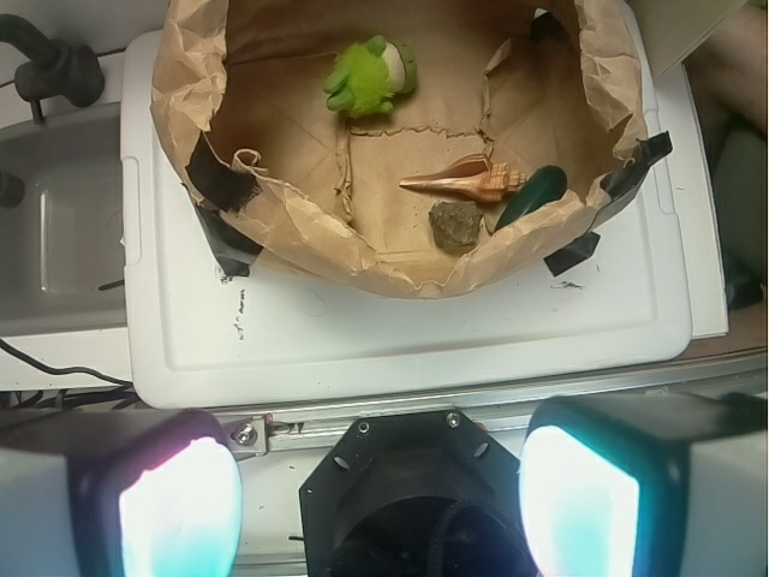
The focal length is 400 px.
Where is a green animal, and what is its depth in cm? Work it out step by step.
Position in the image: (375, 71)
Edge pixels: (365, 43), (375, 112)
Apparent size = √((375 - 365)² + (112 - 43)²) = 70 px
Actual size ≈ 4.7 cm
Distance from the camera = focal length · actual size / apparent size = 400 · 4.7 / 70 = 26.9 cm
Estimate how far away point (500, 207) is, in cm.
27.4
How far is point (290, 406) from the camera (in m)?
0.28
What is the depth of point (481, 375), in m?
0.28
